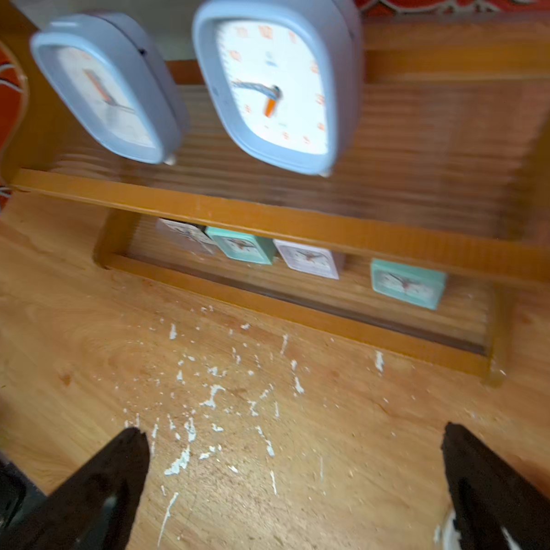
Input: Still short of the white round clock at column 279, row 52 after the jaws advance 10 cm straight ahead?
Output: Yes
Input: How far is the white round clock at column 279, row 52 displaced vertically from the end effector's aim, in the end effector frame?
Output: Up 11.0 cm
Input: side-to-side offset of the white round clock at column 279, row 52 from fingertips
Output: Left 0.9 cm
